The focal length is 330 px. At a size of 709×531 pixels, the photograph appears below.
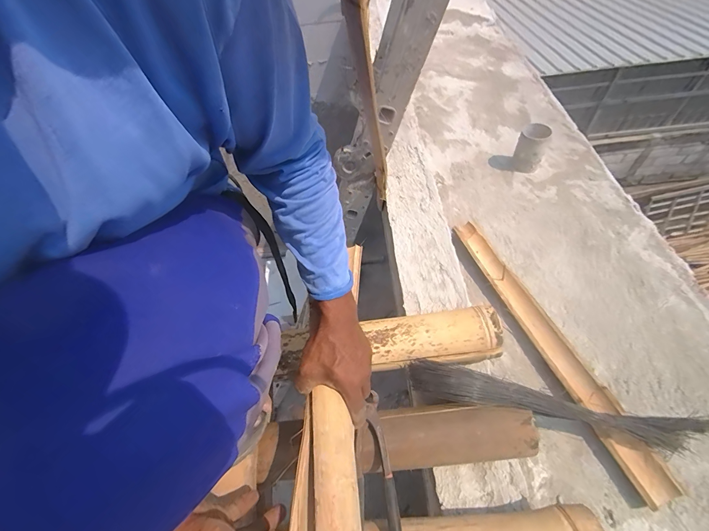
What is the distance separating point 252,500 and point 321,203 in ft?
1.132

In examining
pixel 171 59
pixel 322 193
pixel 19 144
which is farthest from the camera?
pixel 322 193

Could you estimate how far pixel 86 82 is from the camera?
0.137 metres

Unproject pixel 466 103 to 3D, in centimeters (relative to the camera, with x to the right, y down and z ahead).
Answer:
(38.5, -55.9, 113.1)

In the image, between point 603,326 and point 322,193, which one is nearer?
point 322,193

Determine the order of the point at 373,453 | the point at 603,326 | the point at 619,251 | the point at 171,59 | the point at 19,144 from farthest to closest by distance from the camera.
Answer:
the point at 619,251
the point at 603,326
the point at 373,453
the point at 171,59
the point at 19,144

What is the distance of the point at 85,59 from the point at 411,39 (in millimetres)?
486

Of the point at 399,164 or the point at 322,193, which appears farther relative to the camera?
the point at 399,164

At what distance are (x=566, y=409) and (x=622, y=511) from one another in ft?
0.655

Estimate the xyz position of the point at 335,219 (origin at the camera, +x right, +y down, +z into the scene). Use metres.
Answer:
(-0.022, -0.053, 0.381)

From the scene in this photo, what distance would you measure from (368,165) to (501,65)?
3.099ft

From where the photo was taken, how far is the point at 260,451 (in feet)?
1.521

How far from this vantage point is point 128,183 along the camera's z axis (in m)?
0.158

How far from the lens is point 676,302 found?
2.214ft

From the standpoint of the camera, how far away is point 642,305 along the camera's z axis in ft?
2.210

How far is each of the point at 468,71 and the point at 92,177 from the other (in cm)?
141.9

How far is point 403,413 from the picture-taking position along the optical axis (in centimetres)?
46.9

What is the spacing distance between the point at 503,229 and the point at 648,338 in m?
0.353

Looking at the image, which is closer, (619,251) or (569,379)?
(569,379)

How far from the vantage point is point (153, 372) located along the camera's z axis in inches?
5.10

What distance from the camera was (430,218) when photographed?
2.523 ft

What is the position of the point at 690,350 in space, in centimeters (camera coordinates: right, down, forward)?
(63.5, 16.0, 61.9)

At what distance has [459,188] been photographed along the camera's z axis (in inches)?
35.47
